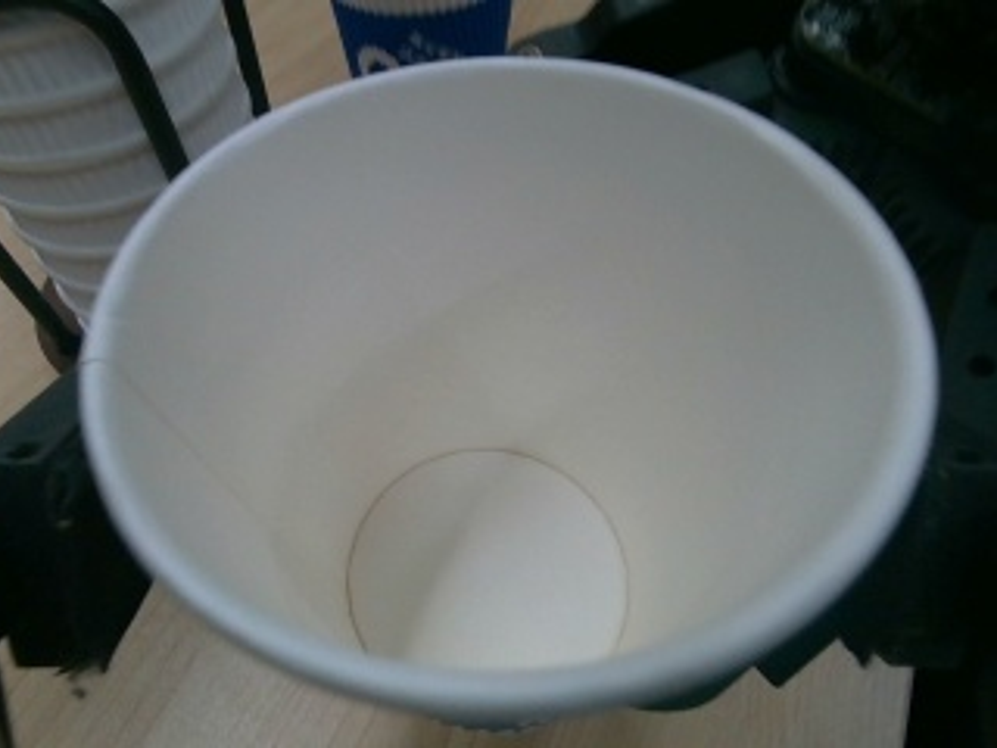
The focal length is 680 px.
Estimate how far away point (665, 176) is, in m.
0.08
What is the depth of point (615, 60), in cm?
12.7
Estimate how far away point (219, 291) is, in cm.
8.4
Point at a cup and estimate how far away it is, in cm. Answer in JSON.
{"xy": [506, 388], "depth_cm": 11.4}
